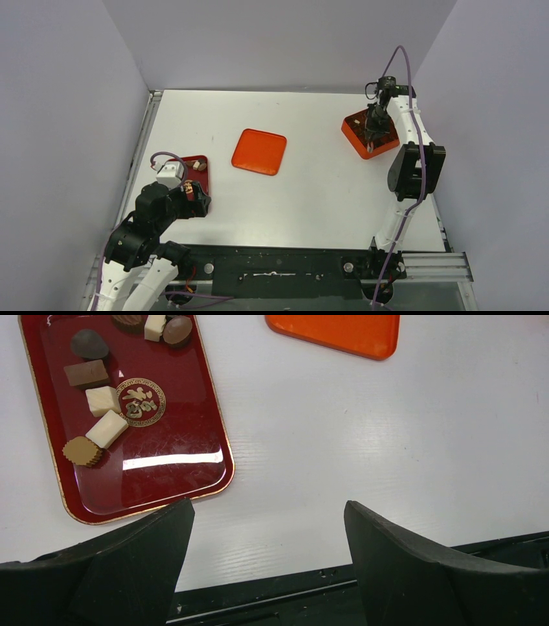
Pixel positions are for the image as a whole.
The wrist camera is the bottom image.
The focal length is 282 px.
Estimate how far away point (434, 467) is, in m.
0.39
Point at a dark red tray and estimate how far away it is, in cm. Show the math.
Position in the image: (168, 464)
Endpoints: (44, 423), (211, 383)
Size in the image = √((211 - 44)² + (423 - 383)²) = 172 px
Physical size ≈ 16.9 cm
Distance = focal length × physical size / size in the image = 282 × 16.9 / 172 = 27.7 cm
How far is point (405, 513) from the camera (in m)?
0.37
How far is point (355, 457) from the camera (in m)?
0.36
